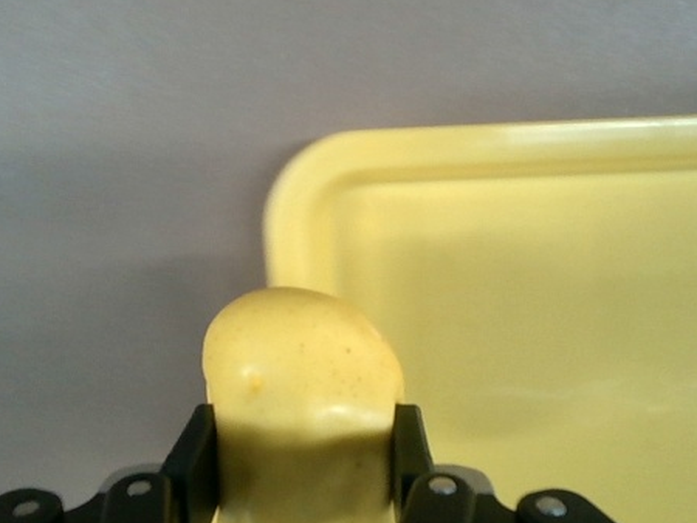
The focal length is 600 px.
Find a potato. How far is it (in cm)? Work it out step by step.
Position in the image: (304, 378)
Endpoints: (219, 444), (387, 444)
Size in pixels = 387 - 219 = 168 px
True size ~ 4.1 cm
Distance from the camera = focal length * true size / size in pixels = 600 * 4.1 / 168 = 14.6 cm
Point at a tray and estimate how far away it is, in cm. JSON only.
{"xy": [600, 296], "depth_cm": 25.9}
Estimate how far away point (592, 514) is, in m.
0.106
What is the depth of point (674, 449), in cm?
27.4
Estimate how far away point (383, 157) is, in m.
0.229
